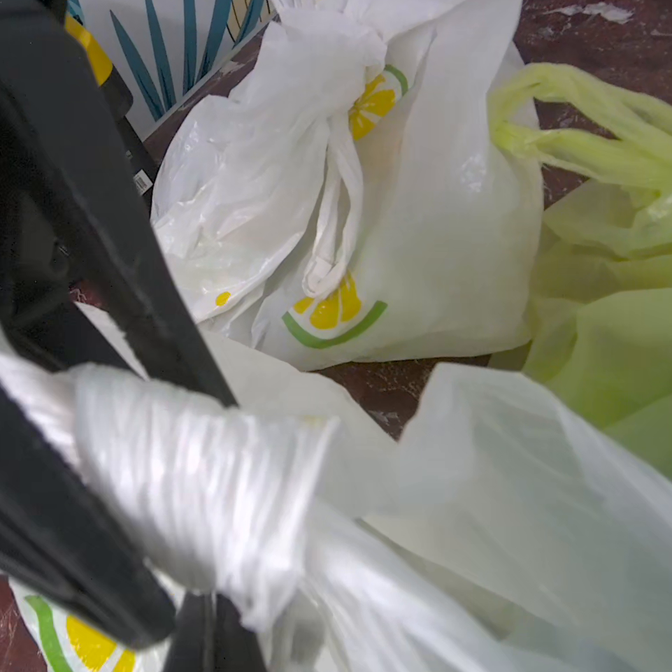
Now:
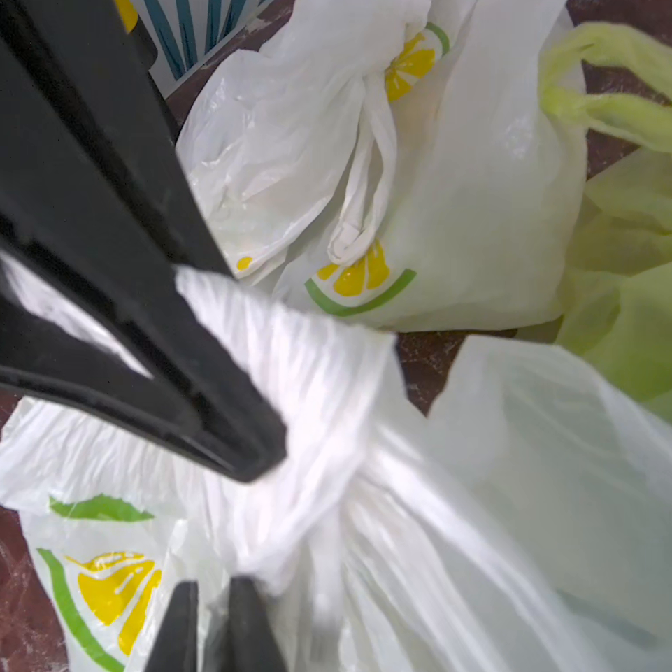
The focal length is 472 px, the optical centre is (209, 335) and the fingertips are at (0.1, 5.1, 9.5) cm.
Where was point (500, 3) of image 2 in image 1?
[451, 46]
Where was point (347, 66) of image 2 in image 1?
[311, 109]
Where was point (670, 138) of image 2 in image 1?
[616, 170]
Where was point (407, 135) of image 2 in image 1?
[372, 171]
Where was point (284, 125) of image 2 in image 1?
[254, 166]
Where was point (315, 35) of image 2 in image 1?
[279, 80]
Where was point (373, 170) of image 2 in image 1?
[342, 206]
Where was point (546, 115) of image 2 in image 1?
[500, 151]
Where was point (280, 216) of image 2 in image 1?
[256, 251]
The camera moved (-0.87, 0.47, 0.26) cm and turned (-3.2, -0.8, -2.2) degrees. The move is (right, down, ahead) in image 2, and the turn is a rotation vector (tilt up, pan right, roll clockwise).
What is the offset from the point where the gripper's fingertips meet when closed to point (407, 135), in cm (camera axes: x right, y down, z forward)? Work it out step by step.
Match in image 1: (372, 171)
Lens distortion: small
With the camera's turn undone = (372, 171) rotated by (3.2, 0.8, 2.2) degrees = (390, 147)
Disparity in x = 390 - 407 = -17 px
Pixels from centre = 390 - 209 = 181 px
Depth = (focal length * move right - pixels from centre * move ahead) / disparity = (472 * (-0.87) - 181 * 0.26) / (-17) = (-410.64 - 47.06) / (-17) = -457.7 / (-17) = 26.9 cm
Right of the camera ~ 11.3 cm
Down from the camera ~ -10.6 cm
Offset = (right, down, depth) - fingertips = (11.3, -10.6, 26.9) - (0.1, 5.1, 9.5) = (11.2, -15.7, 17.4) cm
Between the fingers? no
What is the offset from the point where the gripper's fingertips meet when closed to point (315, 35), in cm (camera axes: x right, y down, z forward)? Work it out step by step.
Match in image 1: (279, 80)
Lens distortion: small, but non-square pixels can throw off triangulation
Estimated depth ~ 24.9 cm
Right of the camera ~ 5.6 cm
Down from the camera ~ -14.8 cm
Offset = (right, down, depth) - fingertips = (5.6, -14.8, 24.9) - (0.1, 5.1, 9.5) = (5.5, -19.9, 15.4) cm
Between the fingers? no
